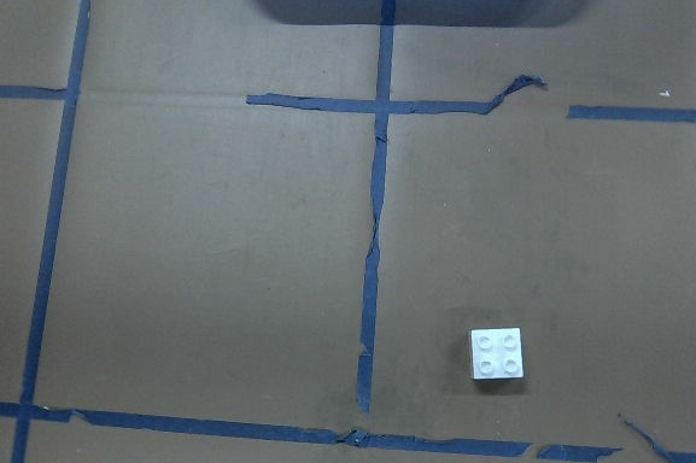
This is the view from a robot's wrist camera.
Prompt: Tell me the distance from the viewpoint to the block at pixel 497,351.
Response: 0.36 metres

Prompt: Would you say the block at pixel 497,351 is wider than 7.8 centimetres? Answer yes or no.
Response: no

